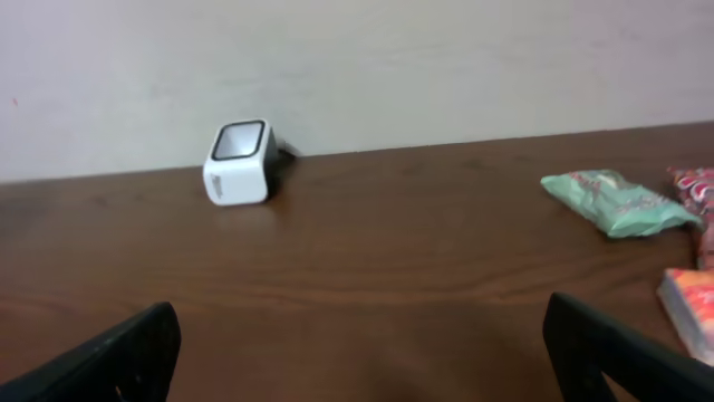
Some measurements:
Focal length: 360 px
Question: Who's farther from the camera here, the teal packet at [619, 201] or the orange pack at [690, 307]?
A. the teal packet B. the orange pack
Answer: A

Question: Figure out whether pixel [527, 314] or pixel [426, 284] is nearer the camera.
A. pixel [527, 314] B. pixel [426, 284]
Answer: A

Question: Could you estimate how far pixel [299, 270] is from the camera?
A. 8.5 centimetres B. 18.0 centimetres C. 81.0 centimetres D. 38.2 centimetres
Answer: D

